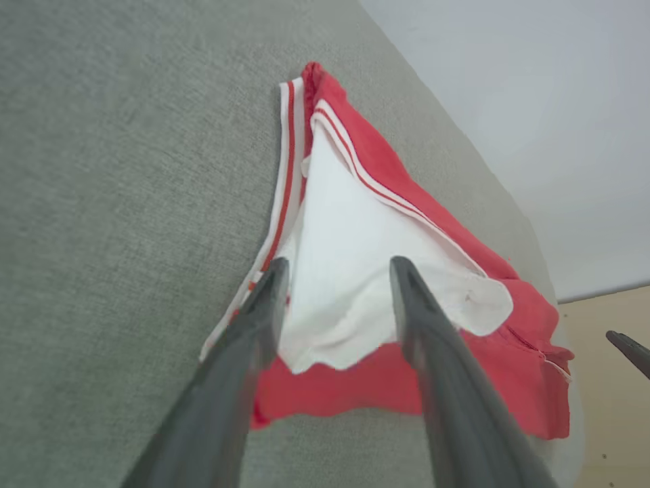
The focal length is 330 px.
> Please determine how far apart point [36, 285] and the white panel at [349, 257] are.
13.6 cm
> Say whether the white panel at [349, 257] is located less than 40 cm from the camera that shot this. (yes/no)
Yes
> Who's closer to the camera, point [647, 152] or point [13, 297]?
Point [13, 297]
